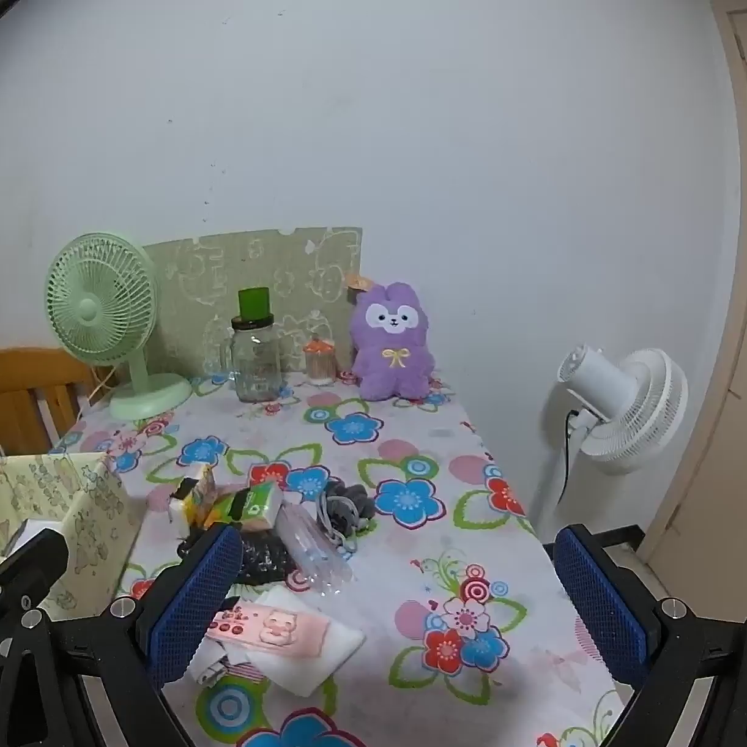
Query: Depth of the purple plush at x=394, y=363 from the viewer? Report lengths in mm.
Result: 608 millimeters
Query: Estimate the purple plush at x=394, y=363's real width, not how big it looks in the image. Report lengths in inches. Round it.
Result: 5 inches
